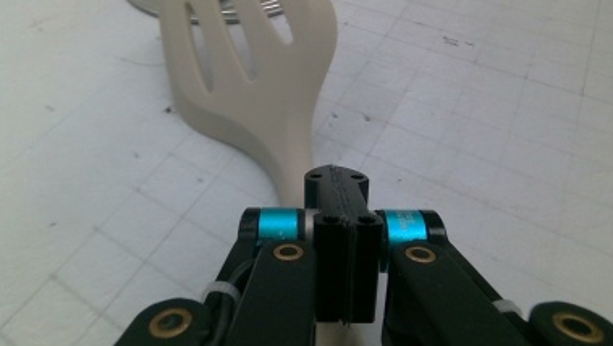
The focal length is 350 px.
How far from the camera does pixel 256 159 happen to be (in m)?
0.14

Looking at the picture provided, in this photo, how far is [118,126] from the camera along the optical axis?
0.15m

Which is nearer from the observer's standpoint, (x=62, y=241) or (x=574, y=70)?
(x=62, y=241)

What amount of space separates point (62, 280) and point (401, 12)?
0.21 meters

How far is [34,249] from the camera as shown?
120 mm

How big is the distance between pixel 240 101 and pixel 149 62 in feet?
0.23

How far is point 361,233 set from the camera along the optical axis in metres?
0.07

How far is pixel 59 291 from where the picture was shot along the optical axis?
0.11 m

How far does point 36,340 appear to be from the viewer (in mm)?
103

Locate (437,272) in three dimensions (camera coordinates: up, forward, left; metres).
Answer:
(-0.017, 0.061, -0.023)

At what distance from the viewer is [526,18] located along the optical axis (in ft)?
0.65

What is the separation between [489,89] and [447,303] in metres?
0.14

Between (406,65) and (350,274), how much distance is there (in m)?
0.13

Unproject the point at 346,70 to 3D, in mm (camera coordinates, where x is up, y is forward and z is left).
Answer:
(50, 174, -20)

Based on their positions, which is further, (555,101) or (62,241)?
(555,101)

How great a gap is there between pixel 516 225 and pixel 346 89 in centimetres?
9.0

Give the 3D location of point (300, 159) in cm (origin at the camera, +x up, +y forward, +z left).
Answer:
(0.5, 12.8, 0.2)

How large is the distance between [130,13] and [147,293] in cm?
17.3

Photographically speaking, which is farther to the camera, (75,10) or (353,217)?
(75,10)

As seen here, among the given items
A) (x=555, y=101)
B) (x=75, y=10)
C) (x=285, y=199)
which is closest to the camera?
(x=285, y=199)

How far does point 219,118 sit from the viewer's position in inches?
5.79

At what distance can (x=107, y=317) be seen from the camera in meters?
0.11

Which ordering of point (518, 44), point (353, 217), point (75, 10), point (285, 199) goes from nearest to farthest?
point (353, 217) → point (285, 199) → point (518, 44) → point (75, 10)
